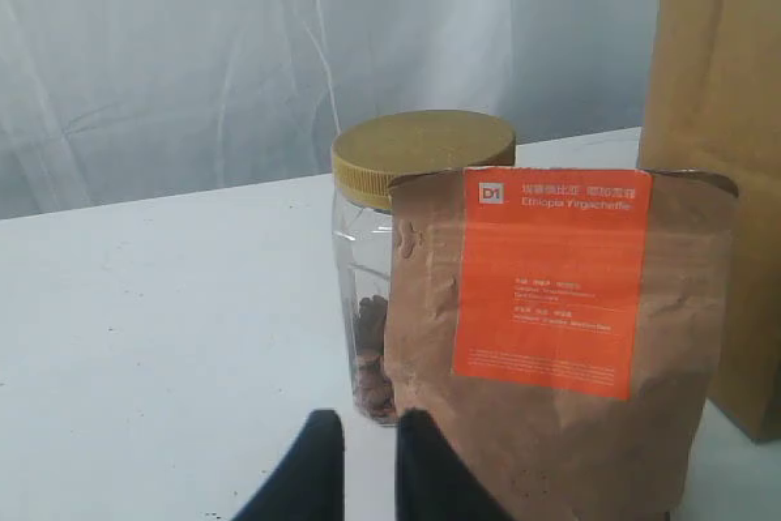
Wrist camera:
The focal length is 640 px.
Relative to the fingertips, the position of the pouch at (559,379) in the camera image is higher.
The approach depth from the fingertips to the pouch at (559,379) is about 0.12m.
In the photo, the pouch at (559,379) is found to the right of the gripper.
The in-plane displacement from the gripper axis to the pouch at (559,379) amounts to 0.08m to the right and 0.05m down.
